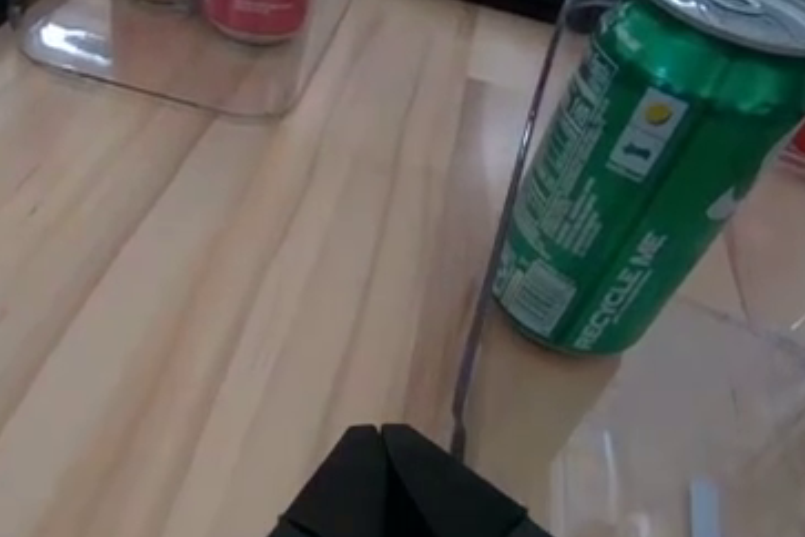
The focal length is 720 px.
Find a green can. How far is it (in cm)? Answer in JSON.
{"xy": [690, 94], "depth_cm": 19.8}
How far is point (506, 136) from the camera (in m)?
0.39
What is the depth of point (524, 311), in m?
0.27
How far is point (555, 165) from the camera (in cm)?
23.7
